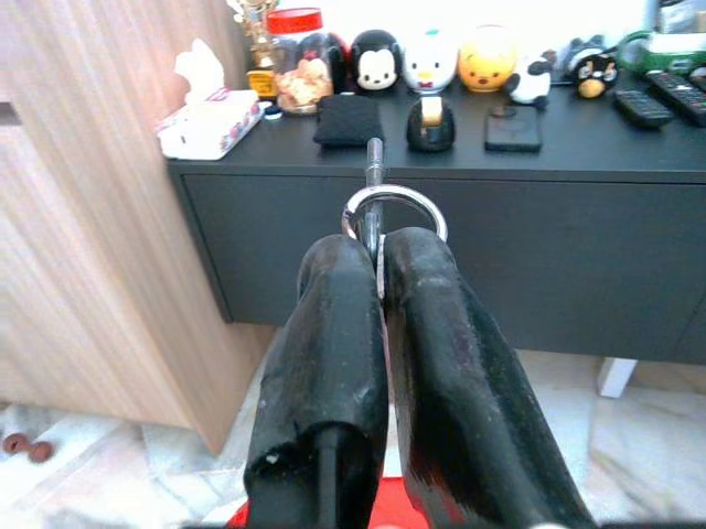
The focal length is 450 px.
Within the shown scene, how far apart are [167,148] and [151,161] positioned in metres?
0.03

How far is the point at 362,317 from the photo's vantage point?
63mm

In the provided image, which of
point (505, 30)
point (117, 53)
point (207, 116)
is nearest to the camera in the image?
point (117, 53)

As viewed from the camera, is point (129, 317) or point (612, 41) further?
point (612, 41)

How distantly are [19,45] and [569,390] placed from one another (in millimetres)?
1085

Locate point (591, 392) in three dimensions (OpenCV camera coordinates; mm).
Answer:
(520, 295, 946)

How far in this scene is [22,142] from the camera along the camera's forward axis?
0.49m

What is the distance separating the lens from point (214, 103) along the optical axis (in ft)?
2.25

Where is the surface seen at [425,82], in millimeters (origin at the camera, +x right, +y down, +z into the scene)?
(140, -323, 823)

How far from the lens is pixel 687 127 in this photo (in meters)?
0.63

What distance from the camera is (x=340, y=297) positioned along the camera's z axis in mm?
66

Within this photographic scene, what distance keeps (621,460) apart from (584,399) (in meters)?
0.13

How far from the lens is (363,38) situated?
0.85m

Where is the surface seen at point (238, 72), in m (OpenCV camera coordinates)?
(-0.223, -0.368, 0.889)

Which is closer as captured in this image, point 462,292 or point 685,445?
point 462,292

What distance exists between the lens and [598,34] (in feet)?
2.71

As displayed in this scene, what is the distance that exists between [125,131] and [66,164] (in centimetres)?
10.5

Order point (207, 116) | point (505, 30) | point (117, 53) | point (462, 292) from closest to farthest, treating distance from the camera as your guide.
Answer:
point (462, 292) < point (117, 53) < point (207, 116) < point (505, 30)

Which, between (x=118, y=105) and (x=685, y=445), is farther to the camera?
(x=685, y=445)

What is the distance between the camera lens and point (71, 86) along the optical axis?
20.36 inches

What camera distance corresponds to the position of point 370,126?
0.68 m

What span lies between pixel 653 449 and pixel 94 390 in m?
1.07

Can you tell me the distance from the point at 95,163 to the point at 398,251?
58.9cm
